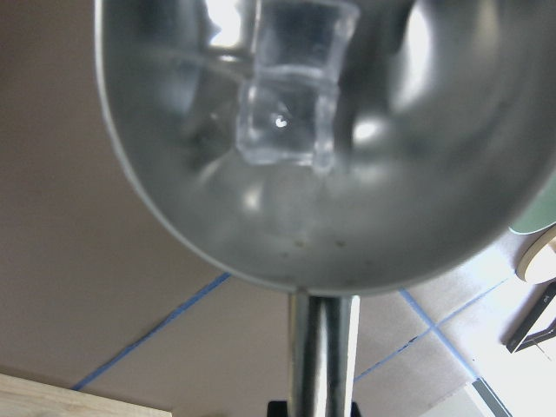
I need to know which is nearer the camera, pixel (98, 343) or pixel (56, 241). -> pixel (56, 241)
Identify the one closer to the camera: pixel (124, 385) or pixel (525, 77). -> pixel (525, 77)
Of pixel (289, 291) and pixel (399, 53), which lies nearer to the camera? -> pixel (289, 291)
